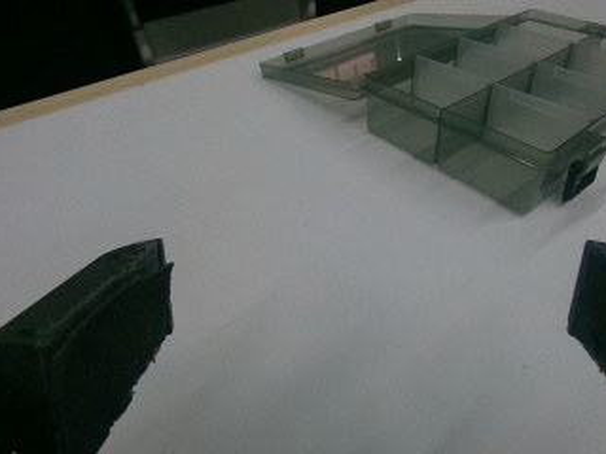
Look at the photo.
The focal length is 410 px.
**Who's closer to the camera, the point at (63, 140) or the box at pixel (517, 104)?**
the box at pixel (517, 104)

